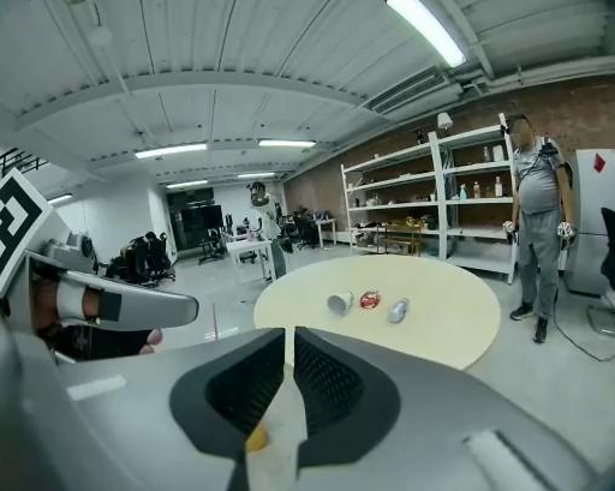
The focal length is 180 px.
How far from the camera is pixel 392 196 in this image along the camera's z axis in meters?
3.472

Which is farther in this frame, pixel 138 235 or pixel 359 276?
pixel 138 235

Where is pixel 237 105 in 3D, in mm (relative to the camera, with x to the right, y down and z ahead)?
(-1037, -2152, 2212)

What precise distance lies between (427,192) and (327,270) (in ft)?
9.396

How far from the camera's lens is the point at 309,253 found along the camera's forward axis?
4594 millimetres

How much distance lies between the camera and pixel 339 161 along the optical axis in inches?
183.63

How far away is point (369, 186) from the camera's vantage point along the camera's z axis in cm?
324.7

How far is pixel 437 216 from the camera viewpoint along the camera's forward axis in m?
2.645

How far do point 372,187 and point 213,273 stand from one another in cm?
402.3

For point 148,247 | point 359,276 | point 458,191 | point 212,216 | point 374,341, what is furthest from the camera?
point 212,216

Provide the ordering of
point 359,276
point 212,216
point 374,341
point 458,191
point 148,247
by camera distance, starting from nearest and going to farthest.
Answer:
point 374,341 < point 359,276 < point 458,191 < point 148,247 < point 212,216

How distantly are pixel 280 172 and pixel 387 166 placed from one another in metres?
3.817

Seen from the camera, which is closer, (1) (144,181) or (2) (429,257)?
(2) (429,257)

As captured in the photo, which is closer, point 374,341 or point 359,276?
point 374,341

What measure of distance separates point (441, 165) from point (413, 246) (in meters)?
1.382

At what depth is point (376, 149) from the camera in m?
3.570

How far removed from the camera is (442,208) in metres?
2.214

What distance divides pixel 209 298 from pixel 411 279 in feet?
8.985

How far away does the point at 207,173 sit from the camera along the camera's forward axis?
4940mm

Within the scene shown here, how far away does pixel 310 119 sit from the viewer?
309.6 cm

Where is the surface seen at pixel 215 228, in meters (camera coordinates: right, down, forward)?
(-2.903, -0.530, 5.294)

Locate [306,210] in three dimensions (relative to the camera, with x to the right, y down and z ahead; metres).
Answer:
(-0.014, -1.250, 6.416)

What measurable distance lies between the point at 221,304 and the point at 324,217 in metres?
3.802
